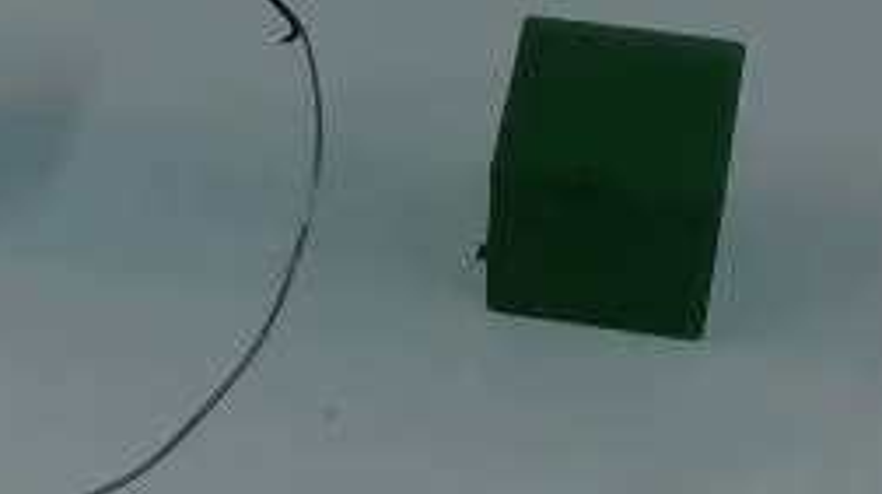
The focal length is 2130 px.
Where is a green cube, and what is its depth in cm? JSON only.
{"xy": [610, 173], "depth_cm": 44.5}
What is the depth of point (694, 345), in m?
0.476
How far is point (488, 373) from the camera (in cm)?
47.4
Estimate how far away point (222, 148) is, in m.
0.525
